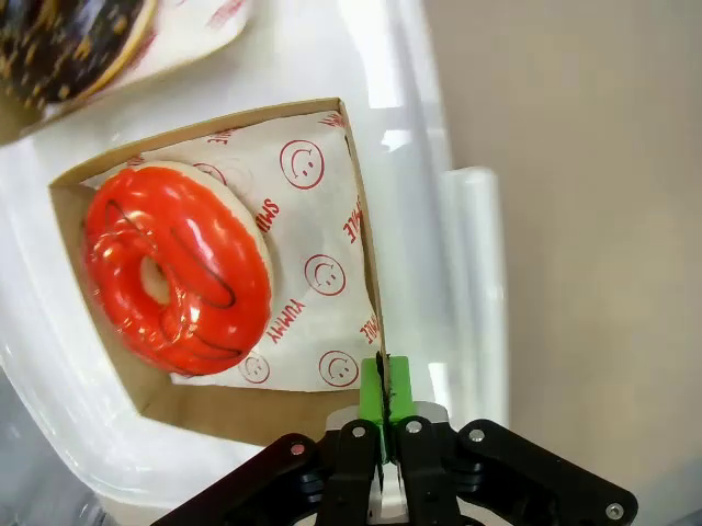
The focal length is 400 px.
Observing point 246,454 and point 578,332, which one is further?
point 246,454

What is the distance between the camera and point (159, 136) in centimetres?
14.8

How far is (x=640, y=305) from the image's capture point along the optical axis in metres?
0.19

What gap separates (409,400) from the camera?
117mm

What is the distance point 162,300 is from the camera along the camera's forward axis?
6.24 inches

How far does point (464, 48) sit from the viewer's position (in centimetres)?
14.5

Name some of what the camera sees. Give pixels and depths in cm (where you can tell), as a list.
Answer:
- brown cardboard box (236, 121): 14.7 cm
- glossy red-iced ring donut (177, 269)

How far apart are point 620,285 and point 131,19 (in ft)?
0.88

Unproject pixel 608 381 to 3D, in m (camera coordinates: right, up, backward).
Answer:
(0.165, -0.072, -0.208)

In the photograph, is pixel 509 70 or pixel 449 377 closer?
pixel 509 70

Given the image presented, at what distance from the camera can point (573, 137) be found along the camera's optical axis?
0.16m

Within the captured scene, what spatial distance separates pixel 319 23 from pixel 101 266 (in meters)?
0.13

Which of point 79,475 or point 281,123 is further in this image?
point 79,475

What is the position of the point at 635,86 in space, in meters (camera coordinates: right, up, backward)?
(0.141, 0.090, -0.144)

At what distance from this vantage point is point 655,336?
0.20 meters

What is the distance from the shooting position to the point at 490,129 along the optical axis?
0.517ft

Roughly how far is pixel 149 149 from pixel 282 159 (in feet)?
0.20

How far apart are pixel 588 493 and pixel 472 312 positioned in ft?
0.33
